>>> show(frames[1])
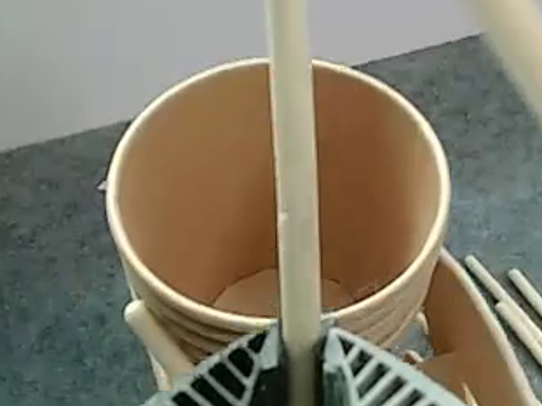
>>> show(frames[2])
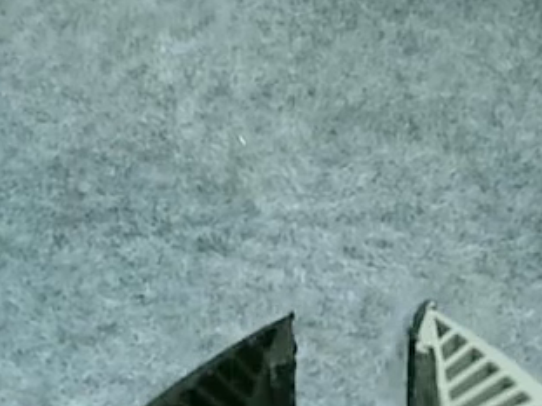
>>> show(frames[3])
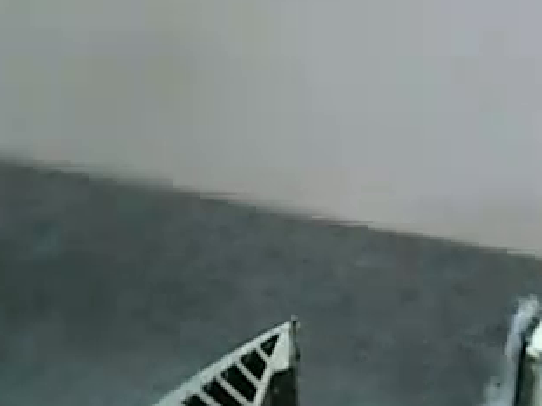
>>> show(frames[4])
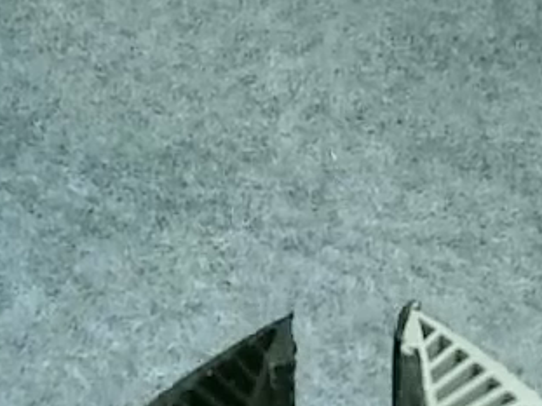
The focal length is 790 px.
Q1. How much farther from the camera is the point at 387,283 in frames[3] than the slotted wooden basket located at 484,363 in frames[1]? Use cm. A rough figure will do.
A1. 25

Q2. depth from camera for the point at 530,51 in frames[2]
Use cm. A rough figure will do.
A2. 19

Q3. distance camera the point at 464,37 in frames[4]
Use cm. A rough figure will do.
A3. 22

